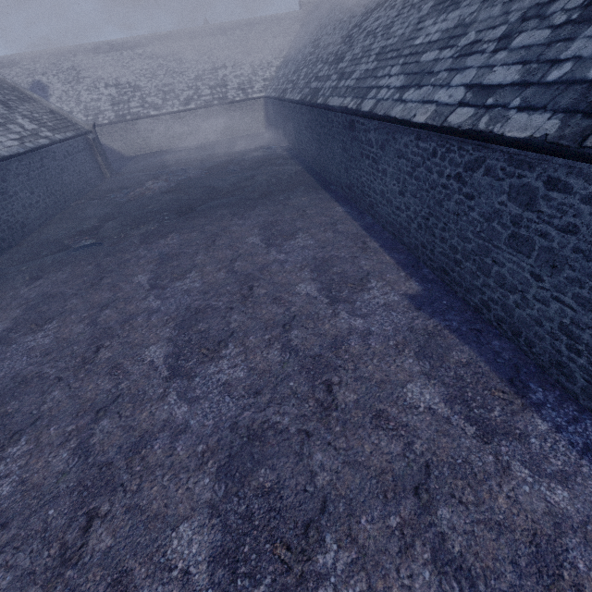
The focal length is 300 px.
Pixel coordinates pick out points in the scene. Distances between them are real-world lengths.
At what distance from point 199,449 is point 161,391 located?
4.43 feet

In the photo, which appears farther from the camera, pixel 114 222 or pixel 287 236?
pixel 114 222

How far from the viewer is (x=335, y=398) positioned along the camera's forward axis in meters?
4.32

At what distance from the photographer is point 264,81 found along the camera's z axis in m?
27.9

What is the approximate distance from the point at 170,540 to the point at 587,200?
228 inches

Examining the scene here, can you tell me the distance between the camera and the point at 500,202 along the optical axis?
14.0 feet

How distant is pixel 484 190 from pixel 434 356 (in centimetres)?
268

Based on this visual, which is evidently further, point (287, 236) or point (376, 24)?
point (376, 24)

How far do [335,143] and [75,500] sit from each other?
11793mm

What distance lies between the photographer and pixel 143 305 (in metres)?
7.00

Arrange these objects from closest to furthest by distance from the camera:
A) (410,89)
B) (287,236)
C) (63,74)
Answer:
(410,89) < (287,236) < (63,74)

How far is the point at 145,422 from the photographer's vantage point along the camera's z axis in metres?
4.43

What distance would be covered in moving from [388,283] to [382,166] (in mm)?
3371

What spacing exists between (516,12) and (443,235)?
3496 millimetres

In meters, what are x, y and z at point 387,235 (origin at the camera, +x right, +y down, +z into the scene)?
(2.51, -1.67, 8.16)

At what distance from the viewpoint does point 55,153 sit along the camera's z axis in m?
15.6

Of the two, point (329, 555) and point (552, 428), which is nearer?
point (329, 555)

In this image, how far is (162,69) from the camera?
2798 cm

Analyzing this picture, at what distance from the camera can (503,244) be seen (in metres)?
4.40

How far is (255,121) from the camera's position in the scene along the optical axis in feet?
94.3

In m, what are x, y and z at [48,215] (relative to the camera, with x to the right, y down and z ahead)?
(-11.77, -3.85, 14.09)

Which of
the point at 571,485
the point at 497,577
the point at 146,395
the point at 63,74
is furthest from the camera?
the point at 63,74

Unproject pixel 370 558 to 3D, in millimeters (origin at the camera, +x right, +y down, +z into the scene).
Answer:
(722, 2542, 2869)
